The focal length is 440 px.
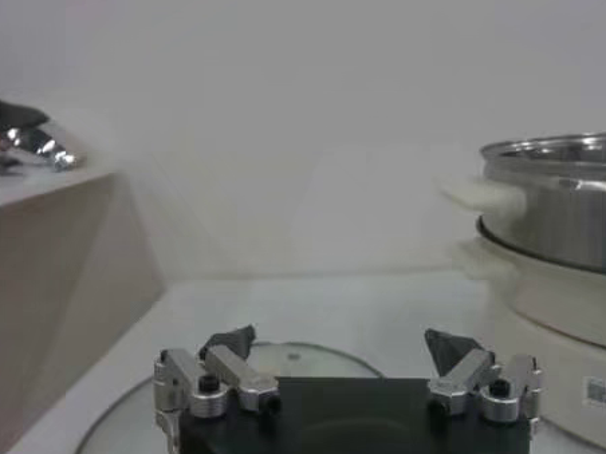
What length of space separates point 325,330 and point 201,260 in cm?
29.8

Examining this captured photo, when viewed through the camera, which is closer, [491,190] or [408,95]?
[491,190]

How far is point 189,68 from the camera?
2.261ft

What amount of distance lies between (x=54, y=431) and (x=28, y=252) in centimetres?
47.1

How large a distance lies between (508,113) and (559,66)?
9.5cm

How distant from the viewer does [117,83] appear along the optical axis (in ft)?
2.324

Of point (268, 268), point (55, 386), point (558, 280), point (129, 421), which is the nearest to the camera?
point (558, 280)

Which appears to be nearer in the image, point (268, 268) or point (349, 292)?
point (349, 292)

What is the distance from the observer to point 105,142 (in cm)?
73.5

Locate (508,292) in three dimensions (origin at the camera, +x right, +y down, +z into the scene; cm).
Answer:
(17.4, 5.6, 36.3)

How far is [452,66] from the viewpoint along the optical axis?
2.113ft

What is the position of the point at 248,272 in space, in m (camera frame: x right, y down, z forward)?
(-0.091, 0.078, 0.759)

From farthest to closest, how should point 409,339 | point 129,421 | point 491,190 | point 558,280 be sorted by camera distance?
point 409,339
point 129,421
point 491,190
point 558,280

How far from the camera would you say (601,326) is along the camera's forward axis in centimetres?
30.0

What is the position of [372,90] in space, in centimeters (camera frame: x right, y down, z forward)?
(10.6, -20.7, 66.5)

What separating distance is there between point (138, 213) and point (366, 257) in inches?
15.42

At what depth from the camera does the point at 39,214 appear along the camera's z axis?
0.779 m

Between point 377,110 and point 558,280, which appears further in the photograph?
point 377,110

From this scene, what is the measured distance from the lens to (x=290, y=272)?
74.9 cm

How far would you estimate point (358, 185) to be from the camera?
703 mm

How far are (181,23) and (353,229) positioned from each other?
1.354 feet

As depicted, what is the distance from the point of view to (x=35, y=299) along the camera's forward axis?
82.3 centimetres

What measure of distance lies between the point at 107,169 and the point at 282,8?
0.372 metres
